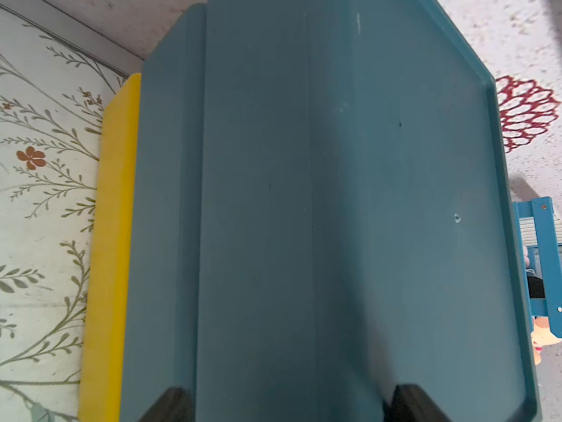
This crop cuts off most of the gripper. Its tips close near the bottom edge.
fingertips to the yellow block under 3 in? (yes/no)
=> No.
